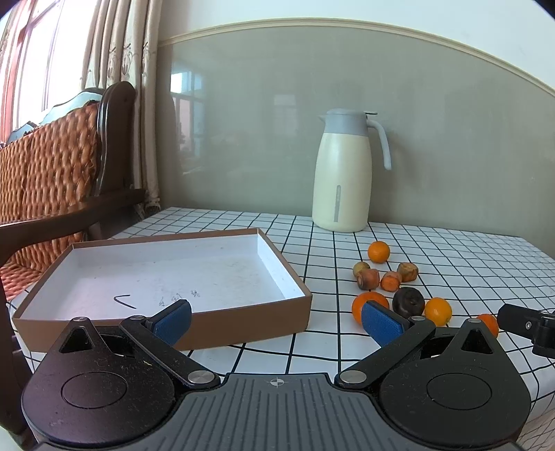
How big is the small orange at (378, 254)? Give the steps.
Actual span: about 3.7 cm
Endpoints: (378, 240), (378, 263)
Span in the image = 263 - 240 = 23 px
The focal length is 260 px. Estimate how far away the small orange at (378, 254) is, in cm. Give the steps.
Distance from the camera = focal length * actual span / span in the image = 260 * 3.7 / 23 = 41.8 cm
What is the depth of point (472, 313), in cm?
26.9
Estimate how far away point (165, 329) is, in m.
0.10
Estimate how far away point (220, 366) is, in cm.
21.3
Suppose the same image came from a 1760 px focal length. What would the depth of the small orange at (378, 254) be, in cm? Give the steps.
Distance from the camera = focal length * actual span / span in the image = 1760 * 3.7 / 23 = 283.1 cm
